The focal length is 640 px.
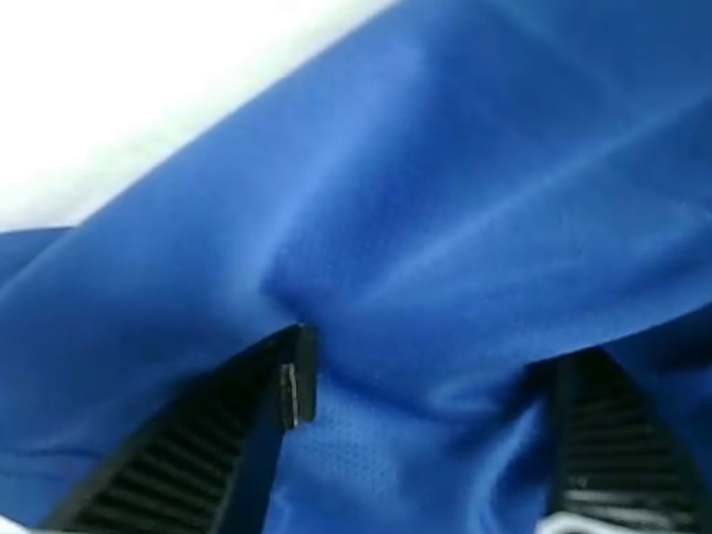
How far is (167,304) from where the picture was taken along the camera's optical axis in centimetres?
10.2

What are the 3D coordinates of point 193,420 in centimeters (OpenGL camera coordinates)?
(-2.4, -2.3, -9.6)

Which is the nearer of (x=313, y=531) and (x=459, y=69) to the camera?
(x=459, y=69)

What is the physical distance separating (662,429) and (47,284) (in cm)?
9.5

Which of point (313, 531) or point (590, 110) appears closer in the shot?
point (590, 110)

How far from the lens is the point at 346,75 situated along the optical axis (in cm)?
8.8

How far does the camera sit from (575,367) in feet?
0.355

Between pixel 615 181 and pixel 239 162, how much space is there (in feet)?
0.186

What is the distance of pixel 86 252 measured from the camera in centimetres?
9.7

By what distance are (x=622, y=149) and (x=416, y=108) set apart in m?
0.031

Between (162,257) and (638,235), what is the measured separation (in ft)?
0.243

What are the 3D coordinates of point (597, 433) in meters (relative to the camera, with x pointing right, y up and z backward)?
(0.034, -0.024, -0.094)

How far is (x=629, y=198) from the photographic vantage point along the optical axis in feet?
0.327

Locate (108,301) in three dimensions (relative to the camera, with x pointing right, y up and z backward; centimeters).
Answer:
(-4.0, -0.6, -10.1)

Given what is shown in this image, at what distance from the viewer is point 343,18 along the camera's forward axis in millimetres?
91

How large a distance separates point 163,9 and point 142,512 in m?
0.068

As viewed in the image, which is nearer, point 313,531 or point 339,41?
point 339,41

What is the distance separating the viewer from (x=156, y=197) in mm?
94

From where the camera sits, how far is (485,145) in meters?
0.094

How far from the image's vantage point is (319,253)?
0.332 ft

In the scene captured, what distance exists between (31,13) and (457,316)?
79 millimetres
